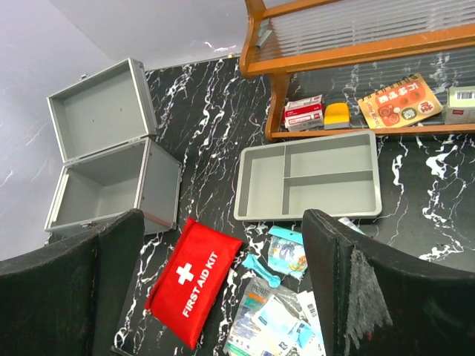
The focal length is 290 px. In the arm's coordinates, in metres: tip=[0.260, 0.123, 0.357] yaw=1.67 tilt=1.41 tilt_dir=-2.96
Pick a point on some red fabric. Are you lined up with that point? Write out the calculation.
Red fabric: pixel (203, 254)
Where the gripper would land if lowered straight down: (338, 294)
Error right in the image: about -0.212 m
Error up in the image: about 0.079 m
Image right, in the arm's axes = (cos(yaw), sin(yaw)) = (cos(1.67), sin(1.67)) = (-0.099, 0.995)
Image up, in the arm's axes = (-sin(yaw), cos(yaw)) = (-0.995, -0.099)
Move = error right * image right + error up * image up = -0.212 * (-0.099, 0.995) + 0.079 * (-0.995, -0.099) = (-0.058, -0.219) m
Target = tip + move = (0.260, 0.123) + (-0.058, -0.219) = (0.202, -0.096) m
Distance to move = sqrt((-0.058)^2 + (-0.219)^2) = 0.227 m
Lined up (within 0.02 m)? 0.227 >= 0.02, so no
